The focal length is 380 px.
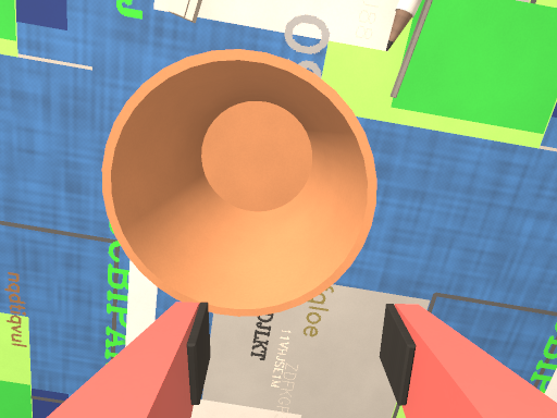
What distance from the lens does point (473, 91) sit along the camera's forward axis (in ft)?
0.61

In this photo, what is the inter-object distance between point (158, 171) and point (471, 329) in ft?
0.66

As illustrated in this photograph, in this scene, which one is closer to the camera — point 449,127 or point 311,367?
point 449,127

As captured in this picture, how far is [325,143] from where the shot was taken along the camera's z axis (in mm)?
160

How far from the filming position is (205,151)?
0.19 m

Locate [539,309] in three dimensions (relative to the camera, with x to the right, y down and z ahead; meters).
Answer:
(0.153, 0.059, 0.221)

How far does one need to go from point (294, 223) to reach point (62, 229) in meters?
0.13

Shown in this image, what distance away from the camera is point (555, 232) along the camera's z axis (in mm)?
206

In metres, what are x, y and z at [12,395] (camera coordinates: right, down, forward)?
(-0.177, 0.124, 0.250)

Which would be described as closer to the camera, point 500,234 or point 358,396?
point 500,234

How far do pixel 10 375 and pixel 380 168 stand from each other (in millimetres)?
267

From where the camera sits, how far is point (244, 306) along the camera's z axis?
5.43 inches

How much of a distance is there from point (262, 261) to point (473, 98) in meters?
0.13

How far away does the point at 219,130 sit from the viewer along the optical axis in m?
0.19

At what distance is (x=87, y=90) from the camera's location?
19.0 centimetres

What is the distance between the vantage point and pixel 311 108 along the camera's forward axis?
14.3 centimetres
